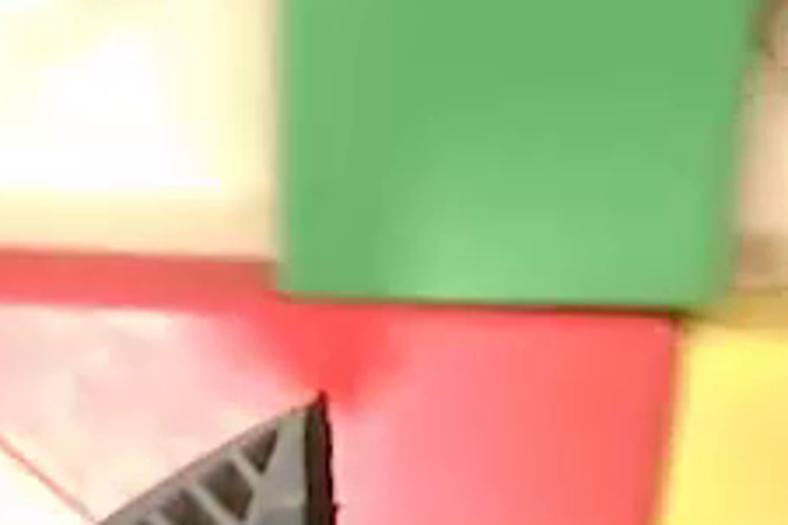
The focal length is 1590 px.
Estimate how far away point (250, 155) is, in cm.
12.1
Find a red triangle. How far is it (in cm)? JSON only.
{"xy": [502, 435], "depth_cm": 12.7}
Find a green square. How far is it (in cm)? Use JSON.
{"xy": [520, 26], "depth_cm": 11.2}
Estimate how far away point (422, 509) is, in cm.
13.0
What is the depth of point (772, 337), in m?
0.124
